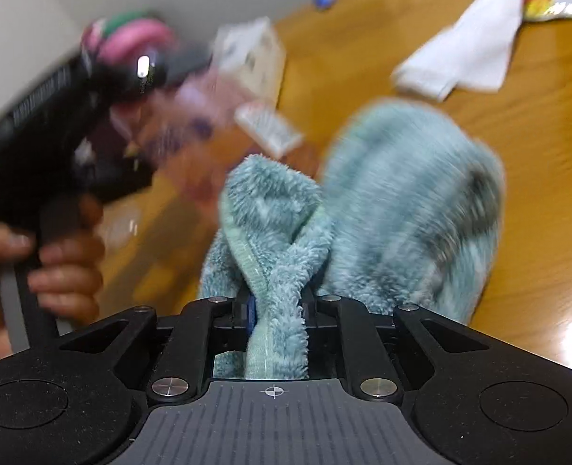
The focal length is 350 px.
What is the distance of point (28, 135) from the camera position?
0.423ft

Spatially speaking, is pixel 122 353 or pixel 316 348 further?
pixel 316 348

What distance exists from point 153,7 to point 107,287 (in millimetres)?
1793

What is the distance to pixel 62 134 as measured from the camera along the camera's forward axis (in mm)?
144

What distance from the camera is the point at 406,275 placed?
11.0 centimetres

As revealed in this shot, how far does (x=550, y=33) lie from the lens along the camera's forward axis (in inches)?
7.79

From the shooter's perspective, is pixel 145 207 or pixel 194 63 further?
pixel 145 207

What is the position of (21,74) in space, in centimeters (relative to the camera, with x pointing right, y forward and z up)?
(-128.8, 123.2, 74.7)

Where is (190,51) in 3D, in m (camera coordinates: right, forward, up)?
(-0.048, 0.158, 0.091)

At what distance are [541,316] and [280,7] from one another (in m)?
1.753

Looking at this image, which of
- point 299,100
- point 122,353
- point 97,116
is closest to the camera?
point 122,353

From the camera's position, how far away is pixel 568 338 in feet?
0.325

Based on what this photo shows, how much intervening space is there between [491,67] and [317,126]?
5.97 inches

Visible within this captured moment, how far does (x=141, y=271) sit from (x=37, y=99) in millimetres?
194

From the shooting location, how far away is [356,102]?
0.921ft

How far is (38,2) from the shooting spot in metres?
1.300

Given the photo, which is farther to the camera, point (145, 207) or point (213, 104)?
point (145, 207)

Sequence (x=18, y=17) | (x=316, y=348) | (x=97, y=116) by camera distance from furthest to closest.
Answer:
1. (x=18, y=17)
2. (x=97, y=116)
3. (x=316, y=348)

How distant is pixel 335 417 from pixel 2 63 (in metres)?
1.902

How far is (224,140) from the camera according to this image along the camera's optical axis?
0.165 meters

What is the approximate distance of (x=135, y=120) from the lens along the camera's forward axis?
0.548 feet

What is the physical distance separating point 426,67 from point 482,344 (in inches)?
9.09

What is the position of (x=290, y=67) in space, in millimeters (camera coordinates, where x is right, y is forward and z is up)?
(7, 417, 210)
